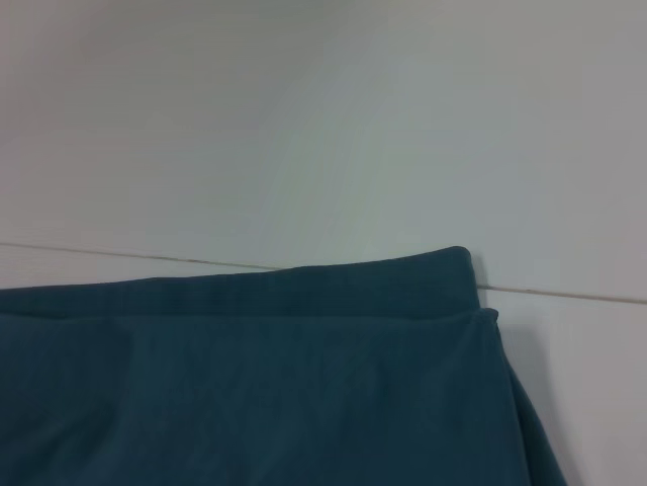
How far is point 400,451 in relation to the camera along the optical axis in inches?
11.90

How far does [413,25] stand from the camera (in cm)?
60.2

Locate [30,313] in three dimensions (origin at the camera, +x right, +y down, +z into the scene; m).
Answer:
(-0.212, 0.049, 0.439)

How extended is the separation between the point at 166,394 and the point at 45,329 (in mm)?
119

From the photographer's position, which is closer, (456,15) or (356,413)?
(356,413)

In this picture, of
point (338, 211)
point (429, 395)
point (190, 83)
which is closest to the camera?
point (429, 395)

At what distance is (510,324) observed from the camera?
0.347 m

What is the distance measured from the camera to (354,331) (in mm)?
352

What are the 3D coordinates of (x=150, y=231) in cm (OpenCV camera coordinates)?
(-13.9, -1.0, 47.7)

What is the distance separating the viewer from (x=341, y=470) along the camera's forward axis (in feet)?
1.010

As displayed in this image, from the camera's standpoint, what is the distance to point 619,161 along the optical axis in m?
0.417

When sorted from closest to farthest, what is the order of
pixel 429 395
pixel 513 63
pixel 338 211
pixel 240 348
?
1. pixel 429 395
2. pixel 240 348
3. pixel 338 211
4. pixel 513 63

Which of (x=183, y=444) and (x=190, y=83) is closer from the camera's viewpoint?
(x=183, y=444)

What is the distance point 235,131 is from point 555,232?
293 millimetres

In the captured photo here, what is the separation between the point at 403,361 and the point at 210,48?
0.470m

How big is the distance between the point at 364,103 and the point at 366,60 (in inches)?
2.82

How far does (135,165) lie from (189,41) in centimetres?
21.8

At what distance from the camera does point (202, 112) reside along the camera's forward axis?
22.89 inches

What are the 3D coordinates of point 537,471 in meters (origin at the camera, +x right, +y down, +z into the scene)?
(0.093, 0.101, 0.276)

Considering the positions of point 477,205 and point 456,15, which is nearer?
point 477,205

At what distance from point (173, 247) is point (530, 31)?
1.189ft

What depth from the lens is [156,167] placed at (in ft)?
1.756

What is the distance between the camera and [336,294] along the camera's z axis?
1.276 ft
